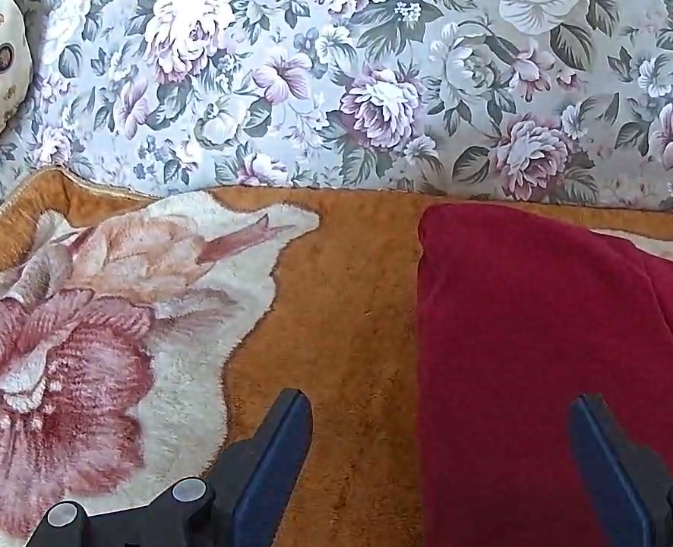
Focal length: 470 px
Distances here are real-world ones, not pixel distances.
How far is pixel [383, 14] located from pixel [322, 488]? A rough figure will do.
Estimated: 419 mm.
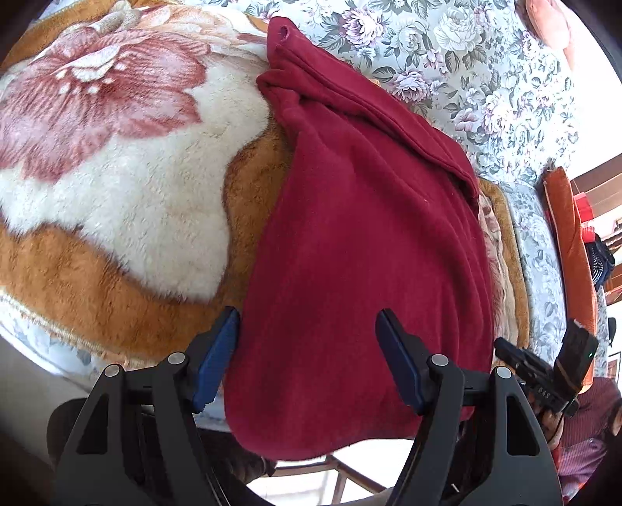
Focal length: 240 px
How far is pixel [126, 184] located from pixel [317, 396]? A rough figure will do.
Estimated: 168 mm.
